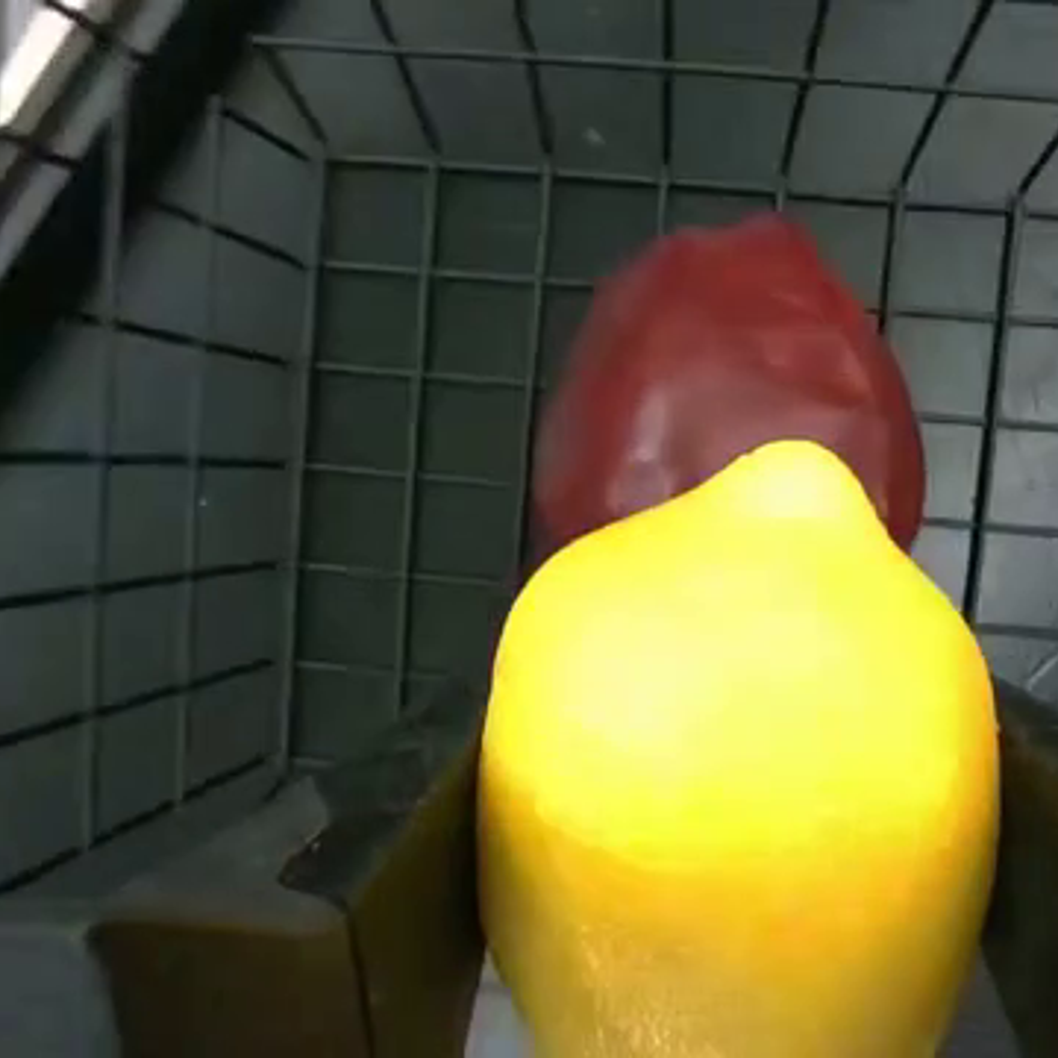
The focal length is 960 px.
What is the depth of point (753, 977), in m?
0.074
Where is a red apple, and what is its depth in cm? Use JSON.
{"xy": [715, 351], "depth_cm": 16.7}
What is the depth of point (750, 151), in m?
0.233
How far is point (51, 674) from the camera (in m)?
0.253
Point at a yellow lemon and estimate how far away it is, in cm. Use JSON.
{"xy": [739, 747], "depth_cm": 7.4}
